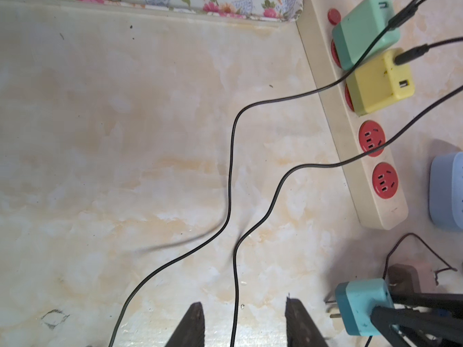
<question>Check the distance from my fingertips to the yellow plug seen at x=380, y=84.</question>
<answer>0.210 m from the fingertips.</answer>
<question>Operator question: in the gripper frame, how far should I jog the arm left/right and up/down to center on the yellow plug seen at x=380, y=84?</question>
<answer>Go 0.121 m right and 0.073 m up.</answer>
